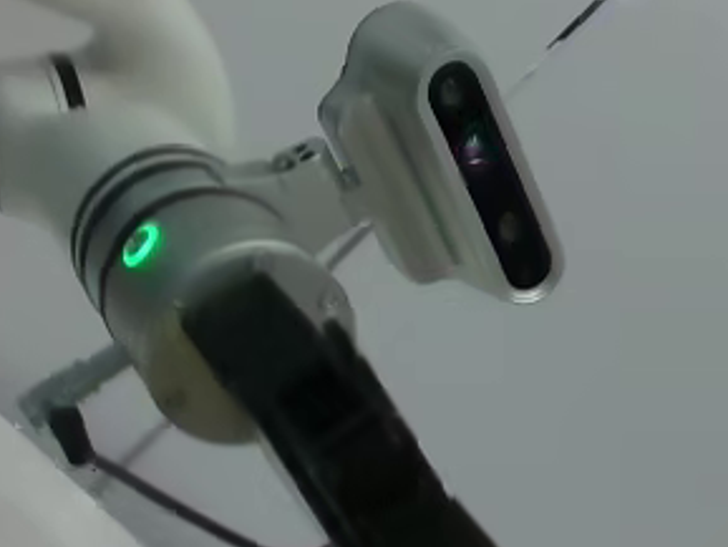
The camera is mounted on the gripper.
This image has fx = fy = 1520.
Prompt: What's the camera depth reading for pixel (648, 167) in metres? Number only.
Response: 0.817

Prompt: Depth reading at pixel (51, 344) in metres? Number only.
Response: 0.826

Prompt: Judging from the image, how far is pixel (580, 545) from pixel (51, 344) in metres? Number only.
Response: 0.307

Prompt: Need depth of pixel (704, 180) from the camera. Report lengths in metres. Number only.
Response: 0.818

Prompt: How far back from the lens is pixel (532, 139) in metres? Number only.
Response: 0.816

